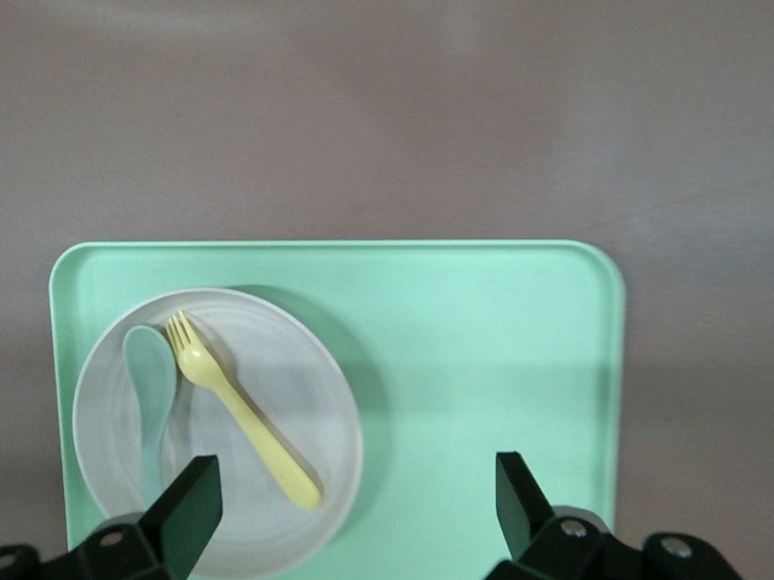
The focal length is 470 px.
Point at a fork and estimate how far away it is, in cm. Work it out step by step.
Position in the image: (243, 423)
Edges: (168, 322), (311, 509)
Span in pixels = √((311 - 168)² + (509 - 322)²) = 235 px
Actual span ≈ 15.9 cm
Depth = focal length · actual span / span in pixels = 470 · 15.9 / 235 = 31.8 cm
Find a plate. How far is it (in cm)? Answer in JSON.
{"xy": [279, 387], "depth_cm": 31.5}
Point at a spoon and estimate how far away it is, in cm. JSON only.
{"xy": [149, 387], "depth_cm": 30.9}
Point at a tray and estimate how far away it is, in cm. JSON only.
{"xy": [484, 364], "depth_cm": 30.0}
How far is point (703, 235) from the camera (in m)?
0.279
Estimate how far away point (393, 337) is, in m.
0.306
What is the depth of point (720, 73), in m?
0.269
